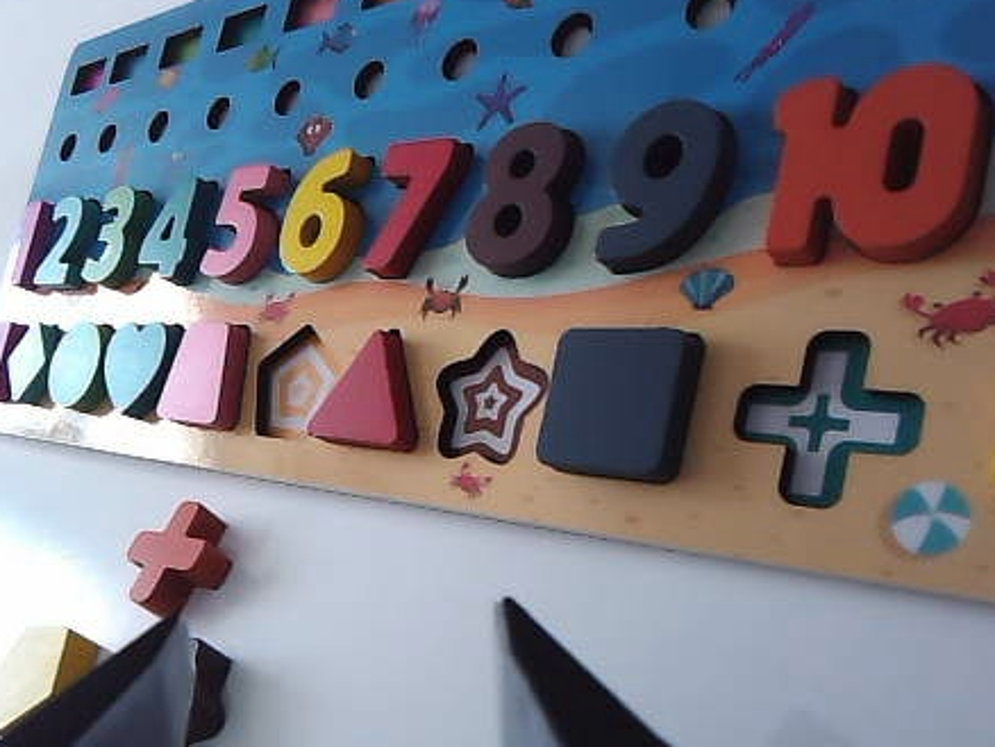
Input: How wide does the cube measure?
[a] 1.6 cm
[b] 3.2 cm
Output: b
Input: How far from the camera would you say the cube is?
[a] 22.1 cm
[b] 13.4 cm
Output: a
